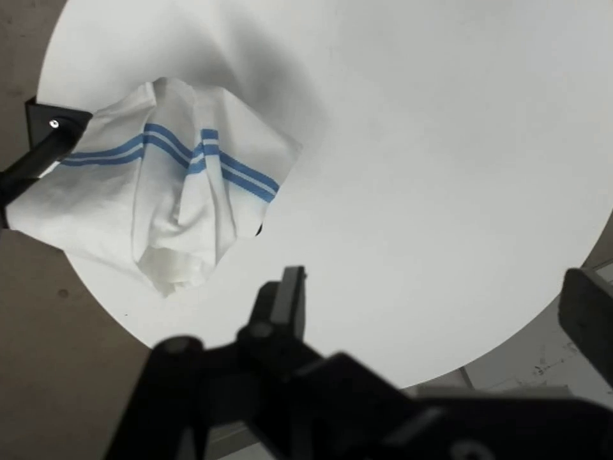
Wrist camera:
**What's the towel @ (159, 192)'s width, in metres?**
Edge to edge, the towel @ (159, 192) spans 0.20 metres.

